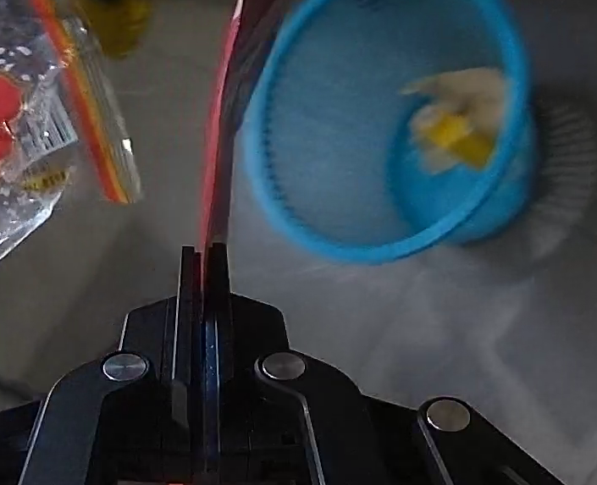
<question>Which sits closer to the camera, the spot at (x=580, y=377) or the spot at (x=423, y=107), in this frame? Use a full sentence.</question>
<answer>Weighing the spot at (x=580, y=377) against the spot at (x=423, y=107) for camera distance, the nearer is the spot at (x=580, y=377).</answer>
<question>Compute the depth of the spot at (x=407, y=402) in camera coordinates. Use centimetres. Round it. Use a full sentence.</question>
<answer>The camera sees the spot at (x=407, y=402) at a depth of 53 cm.</answer>
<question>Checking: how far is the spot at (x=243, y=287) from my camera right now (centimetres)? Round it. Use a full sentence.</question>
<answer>The camera depth at the spot at (x=243, y=287) is 70 cm.</answer>
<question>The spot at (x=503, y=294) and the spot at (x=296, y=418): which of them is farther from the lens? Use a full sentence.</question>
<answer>Of the spot at (x=503, y=294) and the spot at (x=296, y=418), the camera is farther from the spot at (x=503, y=294).</answer>
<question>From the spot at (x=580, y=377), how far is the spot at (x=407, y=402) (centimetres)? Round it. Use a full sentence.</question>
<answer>The estimated distance from the spot at (x=407, y=402) to the spot at (x=580, y=377) is 18 cm.</answer>
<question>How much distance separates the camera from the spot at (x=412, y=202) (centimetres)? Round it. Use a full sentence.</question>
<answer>The spot at (x=412, y=202) is at a depth of 54 cm.</answer>
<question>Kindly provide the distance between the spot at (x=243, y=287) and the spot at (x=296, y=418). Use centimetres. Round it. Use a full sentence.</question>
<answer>Taking depth into account, the spot at (x=243, y=287) and the spot at (x=296, y=418) are 63 cm apart.</answer>
